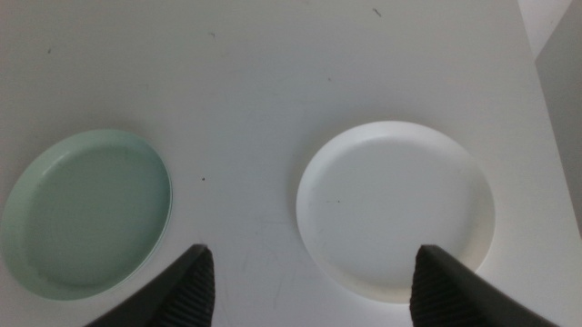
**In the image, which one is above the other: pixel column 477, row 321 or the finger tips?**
The finger tips.

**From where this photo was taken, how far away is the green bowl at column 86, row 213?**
45.3 centimeters.

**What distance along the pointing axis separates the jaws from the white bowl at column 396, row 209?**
27.3 centimeters.

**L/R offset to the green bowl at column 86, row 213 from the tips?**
Left by 23.2 centimeters.

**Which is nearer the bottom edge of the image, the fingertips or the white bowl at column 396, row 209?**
The fingertips.

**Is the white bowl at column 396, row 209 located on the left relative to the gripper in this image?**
No.

